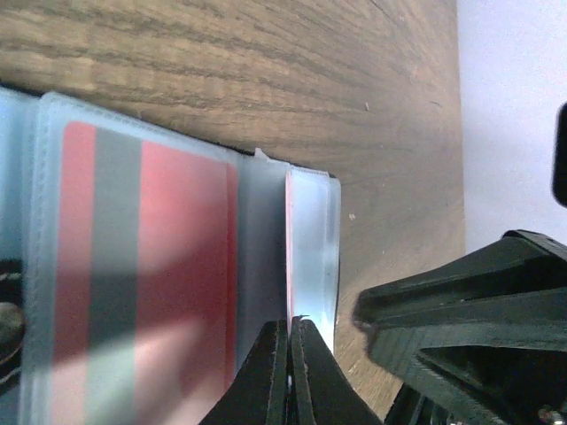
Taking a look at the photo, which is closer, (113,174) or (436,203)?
(113,174)

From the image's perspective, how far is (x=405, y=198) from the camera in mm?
303

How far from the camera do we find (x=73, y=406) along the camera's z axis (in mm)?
67

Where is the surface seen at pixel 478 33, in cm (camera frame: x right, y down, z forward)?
(32.9, -31.3, 58.9)

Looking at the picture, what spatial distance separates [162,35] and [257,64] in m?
0.044

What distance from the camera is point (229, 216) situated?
106 millimetres

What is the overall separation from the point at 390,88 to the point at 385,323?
21.3 centimetres

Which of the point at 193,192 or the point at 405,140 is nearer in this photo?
the point at 193,192

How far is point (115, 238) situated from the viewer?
0.074 m

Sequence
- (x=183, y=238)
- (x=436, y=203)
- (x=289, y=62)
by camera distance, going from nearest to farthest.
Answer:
(x=183, y=238) < (x=289, y=62) < (x=436, y=203)

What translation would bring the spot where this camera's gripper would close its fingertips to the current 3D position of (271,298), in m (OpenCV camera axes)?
(-0.006, -0.006, 0.024)

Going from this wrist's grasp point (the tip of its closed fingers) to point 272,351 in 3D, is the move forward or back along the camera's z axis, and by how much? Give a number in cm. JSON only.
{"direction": "back", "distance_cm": 2.2}

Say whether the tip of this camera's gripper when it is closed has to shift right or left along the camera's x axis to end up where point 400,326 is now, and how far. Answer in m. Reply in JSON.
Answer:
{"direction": "right", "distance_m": 0.035}

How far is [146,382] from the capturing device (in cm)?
8.1

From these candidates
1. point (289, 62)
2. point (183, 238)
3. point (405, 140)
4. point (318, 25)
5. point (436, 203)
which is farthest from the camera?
point (436, 203)

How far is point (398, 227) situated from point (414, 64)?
16.7 cm

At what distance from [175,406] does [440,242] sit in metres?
0.403

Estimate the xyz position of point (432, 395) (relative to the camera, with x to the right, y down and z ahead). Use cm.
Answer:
(4.9, 6.0, 11.6)

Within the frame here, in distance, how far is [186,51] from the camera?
0.107m

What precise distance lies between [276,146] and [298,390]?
0.105m

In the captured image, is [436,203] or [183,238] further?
[436,203]

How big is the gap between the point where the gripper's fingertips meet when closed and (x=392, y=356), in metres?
0.039

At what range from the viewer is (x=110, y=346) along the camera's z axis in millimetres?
72

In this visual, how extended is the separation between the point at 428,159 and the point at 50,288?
1.237ft

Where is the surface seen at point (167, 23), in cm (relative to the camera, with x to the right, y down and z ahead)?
(-3.5, -5.6, 10.1)

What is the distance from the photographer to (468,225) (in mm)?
646

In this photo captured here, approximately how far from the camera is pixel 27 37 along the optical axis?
7.2 centimetres
